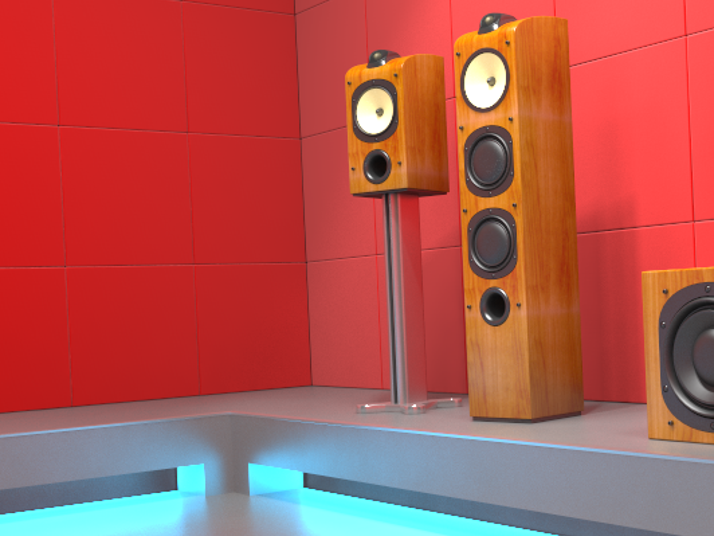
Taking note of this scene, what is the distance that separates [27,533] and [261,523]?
618 millimetres

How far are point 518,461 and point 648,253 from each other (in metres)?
0.97

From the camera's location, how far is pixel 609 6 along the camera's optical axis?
3428 millimetres

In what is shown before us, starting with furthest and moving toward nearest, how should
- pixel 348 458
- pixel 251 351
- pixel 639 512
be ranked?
pixel 251 351 → pixel 348 458 → pixel 639 512

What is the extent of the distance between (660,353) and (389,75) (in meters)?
1.31

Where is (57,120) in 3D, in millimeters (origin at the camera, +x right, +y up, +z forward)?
(-1061, 521, 4297)

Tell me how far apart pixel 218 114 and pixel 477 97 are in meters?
1.80

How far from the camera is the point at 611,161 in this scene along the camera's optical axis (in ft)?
11.3

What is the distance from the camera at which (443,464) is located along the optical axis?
2.82 m

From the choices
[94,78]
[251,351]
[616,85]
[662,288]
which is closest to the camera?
[662,288]

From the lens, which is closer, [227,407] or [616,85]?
[616,85]

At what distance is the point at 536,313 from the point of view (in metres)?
2.98

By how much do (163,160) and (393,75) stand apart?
139 centimetres

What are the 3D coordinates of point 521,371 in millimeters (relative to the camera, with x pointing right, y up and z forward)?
(413, -260, 2968)

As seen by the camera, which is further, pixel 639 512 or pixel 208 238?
pixel 208 238

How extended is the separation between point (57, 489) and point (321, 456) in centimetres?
88

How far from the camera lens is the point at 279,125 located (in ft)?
15.8

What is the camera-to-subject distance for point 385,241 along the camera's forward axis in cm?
349

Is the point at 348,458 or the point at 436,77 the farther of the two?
the point at 436,77

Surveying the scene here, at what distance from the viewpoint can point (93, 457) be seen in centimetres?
347

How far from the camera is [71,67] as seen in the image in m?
4.34

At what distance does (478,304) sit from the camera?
10.1ft

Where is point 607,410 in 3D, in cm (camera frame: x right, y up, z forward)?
(68, -39, 320)
